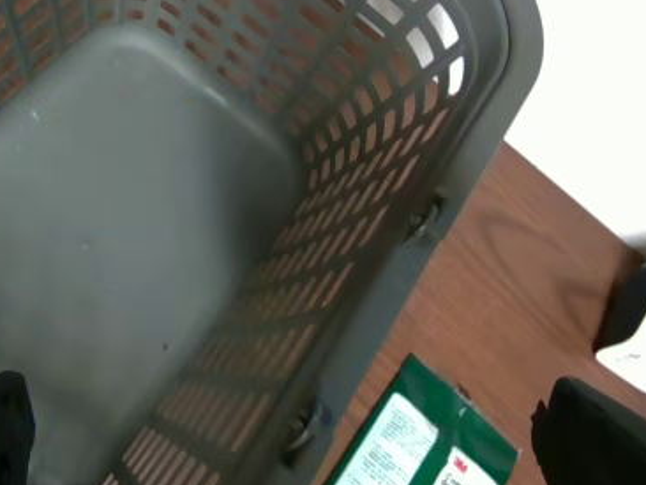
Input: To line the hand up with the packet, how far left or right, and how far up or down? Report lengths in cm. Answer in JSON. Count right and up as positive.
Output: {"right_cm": 11.1, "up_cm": -34.1}
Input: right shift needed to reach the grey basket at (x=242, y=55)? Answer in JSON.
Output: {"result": false}
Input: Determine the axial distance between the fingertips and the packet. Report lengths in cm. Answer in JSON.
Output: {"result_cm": 26.4}
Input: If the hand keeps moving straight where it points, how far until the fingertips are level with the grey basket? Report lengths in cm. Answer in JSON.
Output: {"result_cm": 41.4}
